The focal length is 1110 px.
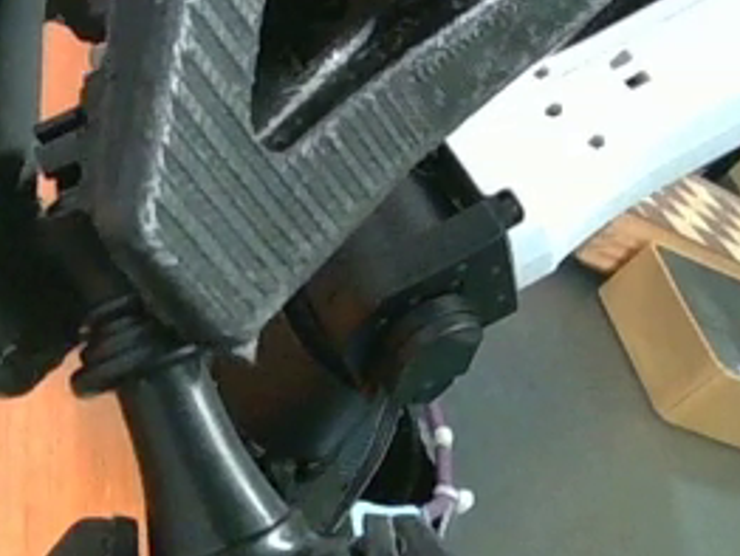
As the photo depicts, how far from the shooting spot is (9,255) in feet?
0.324

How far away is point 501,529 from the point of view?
54.0cm

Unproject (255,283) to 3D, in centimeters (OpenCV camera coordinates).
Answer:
(-0.9, 0.0, 8.7)

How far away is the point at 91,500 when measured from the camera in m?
0.393

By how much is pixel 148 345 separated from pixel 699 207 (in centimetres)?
81.4

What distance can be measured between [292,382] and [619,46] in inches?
6.67

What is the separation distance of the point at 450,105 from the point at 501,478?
1.576 feet

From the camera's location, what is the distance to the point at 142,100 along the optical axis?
77mm

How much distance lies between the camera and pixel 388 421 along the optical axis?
42.7 cm

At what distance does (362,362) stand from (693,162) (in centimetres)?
13.3

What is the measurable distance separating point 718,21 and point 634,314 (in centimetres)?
38.2

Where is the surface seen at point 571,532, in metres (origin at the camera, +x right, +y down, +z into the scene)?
(0.098, 0.125, 0.575)

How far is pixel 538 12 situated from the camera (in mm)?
112

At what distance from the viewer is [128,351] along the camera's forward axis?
86 mm

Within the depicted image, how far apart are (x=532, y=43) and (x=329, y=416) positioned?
1.064 feet

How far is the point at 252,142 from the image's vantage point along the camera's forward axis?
0.085 m

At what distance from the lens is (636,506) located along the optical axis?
0.630 meters

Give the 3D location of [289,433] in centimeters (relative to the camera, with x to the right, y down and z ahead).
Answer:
(-3.2, 5.9, 43.1)
